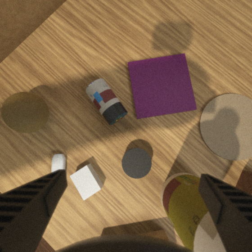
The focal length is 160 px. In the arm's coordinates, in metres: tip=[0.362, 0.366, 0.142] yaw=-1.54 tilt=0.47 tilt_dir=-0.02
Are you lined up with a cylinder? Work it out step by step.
Cylinder: at (136, 163)
Going straight down, the gripper lands at: (130, 161)
Error right in the image ≈ 0.009 m
Error up in the image ≈ -0.002 m
Image right, in the arm's axes = (cos(yaw), sin(yaw)) = (cos(-1.54), sin(-1.54)) = (0.031, -1.000)
Image up, in the arm's axes = (-sin(yaw), cos(yaw)) = (1.000, 0.031)
Move = error right · image right + error up · image up = 0.009 · (0.031, -1.000) + (-0.002) · (1.000, 0.031) = (-0.002, -0.009) m
New position = tip + move = (0.362, 0.366) + (-0.002, -0.009) = (0.360, 0.357) m
Distance to move = √((-0.002)² + (-0.009)²) = 0.009 m
Lined up (within 0.02 m)? 0.009 < 0.02, so yes
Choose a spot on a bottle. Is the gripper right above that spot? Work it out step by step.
Bottle: at (190, 213)
Going straight down, the gripper lands at: (130, 161)
Error right in the image ≈ 0.050 m
Error up in the image ≈ -0.035 m
Image right, in the arm's axes = (cos(yaw), sin(yaw)) = (cos(-1.54), sin(-1.54)) = (0.031, -1.000)
Image up, in the arm's axes = (-sin(yaw), cos(yaw)) = (1.000, 0.031)
Move = error right · image right + error up · image up = 0.050 · (0.031, -1.000) + (-0.035) · (1.000, 0.031) = (-0.033, -0.051) m
New position = tip + move = (0.362, 0.366) + (-0.033, -0.051) = (0.329, 0.315) m
Distance to move = √((-0.033)² + (-0.051)²) = 0.061 m
Lined up (within 0.02 m)? 0.061 ≥ 0.02, so no
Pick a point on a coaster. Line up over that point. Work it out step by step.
Coaster: at (228, 126)
Going straight down, the gripper lands at: (130, 161)
Error right in the image ≈ 0.147 m
Error up in the image ≈ 0.052 m
Image right, in the arm's axes = (cos(yaw), sin(yaw)) = (cos(-1.54), sin(-1.54)) = (0.031, -1.000)
Image up, in the arm's axes = (-sin(yaw), cos(yaw)) = (1.000, 0.031)
Move = error right · image right + error up · image up = 0.147 · (0.031, -1.000) + 0.052 · (1.000, 0.031) = (0.057, -0.145) m
New position = tip + move = (0.362, 0.366) + (0.057, -0.145) = (0.419, 0.221) m
Distance to move = √(0.057² + (-0.145)²) = 0.156 m
Lined up before moving (within 0.02 m)? 0.156 ≥ 0.02, so no
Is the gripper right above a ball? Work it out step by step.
Ball: at (24, 112)
Going straight down, the gripper lands at: (130, 161)
Error right in the image ≈ -0.131 m
Error up in the image ≈ 0.059 m
Image right, in the arm's axes = (cos(yaw), sin(yaw)) = (cos(-1.54), sin(-1.54)) = (0.031, -1.000)
Image up, in the arm's axes = (-sin(yaw), cos(yaw)) = (1.000, 0.031)
Move = error right · image right + error up · image up = -0.131 · (0.031, -1.000) + 0.059 · (1.000, 0.031) = (0.055, 0.133) m
New position = tip + move = (0.362, 0.366) + (0.055, 0.133) = (0.417, 0.499) m
Distance to move = √(0.055² + 0.133²) = 0.144 m
Lined up (within 0.02 m)? 0.144 ≥ 0.02, so no
